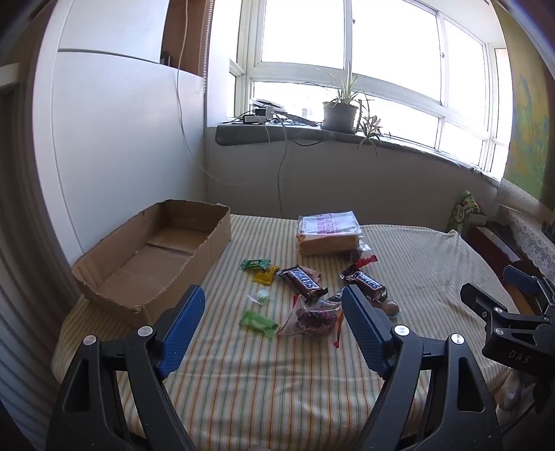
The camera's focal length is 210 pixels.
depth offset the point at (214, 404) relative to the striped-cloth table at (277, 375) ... -4 cm
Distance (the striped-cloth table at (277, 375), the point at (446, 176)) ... 102 cm
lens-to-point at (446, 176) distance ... 71 cm
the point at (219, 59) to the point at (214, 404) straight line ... 106 cm
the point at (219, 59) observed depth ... 67 cm
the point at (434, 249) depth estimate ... 39 cm
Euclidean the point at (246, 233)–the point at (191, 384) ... 30 cm
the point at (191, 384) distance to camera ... 16 cm
